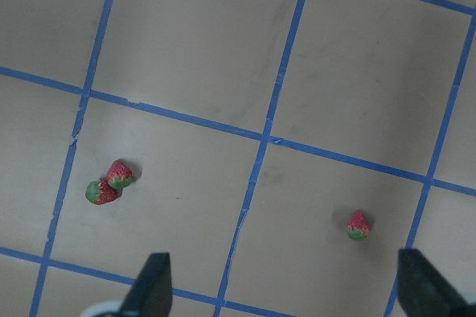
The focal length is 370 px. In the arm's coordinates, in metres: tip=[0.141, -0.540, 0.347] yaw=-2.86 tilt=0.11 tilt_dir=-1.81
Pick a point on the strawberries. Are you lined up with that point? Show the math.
Strawberries: pixel (359, 224)
Going straight down, the gripper lands at: (251, 165)
Gap right in the image ≈ 0.140 m
Gap up in the image ≈ -0.080 m
Image right, in the arm's axes = (cos(yaw), sin(yaw)) = (cos(-2.86), sin(-2.86)) = (-0.961, -0.278)
Image up, in the arm's axes = (-sin(yaw), cos(yaw)) = (0.278, -0.961)
Move = gap right × image right + gap up × image up = 0.140 × (-0.961, -0.278) + (-0.080) × (0.278, -0.961) = (-0.157, 0.038) m
New position = tip + move = (0.141, -0.540) + (-0.157, 0.038) = (-0.016, -0.502) m
Length of the move = √((-0.157)² + 0.038²) = 0.162 m
Lined up (within 0.02 m)? 0.162 ≥ 0.02, so no
